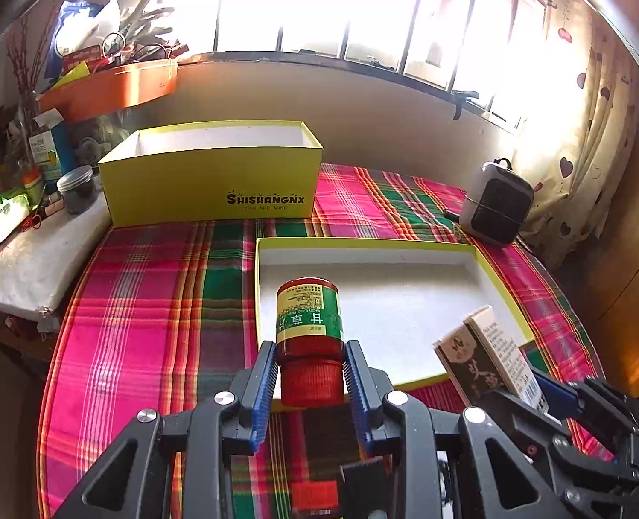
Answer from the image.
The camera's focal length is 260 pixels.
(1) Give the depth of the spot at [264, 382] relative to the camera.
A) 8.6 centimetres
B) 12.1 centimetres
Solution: A) 8.6 centimetres
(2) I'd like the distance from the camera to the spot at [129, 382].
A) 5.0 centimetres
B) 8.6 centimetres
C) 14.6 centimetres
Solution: C) 14.6 centimetres
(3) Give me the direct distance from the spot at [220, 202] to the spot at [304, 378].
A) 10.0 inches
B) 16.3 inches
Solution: A) 10.0 inches
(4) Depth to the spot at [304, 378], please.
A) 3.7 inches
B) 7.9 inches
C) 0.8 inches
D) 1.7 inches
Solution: A) 3.7 inches
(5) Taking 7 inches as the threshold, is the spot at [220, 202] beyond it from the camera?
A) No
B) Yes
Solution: B) Yes
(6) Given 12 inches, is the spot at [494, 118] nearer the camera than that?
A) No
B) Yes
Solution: A) No
